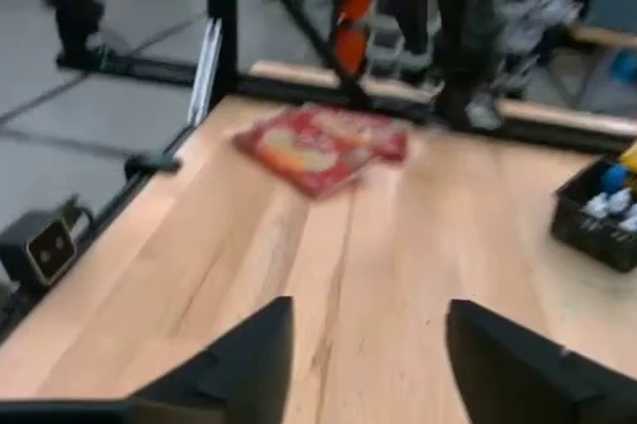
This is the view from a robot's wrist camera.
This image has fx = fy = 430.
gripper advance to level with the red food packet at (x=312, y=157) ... 43.5 cm
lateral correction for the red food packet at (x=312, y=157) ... 3.0 cm to the left
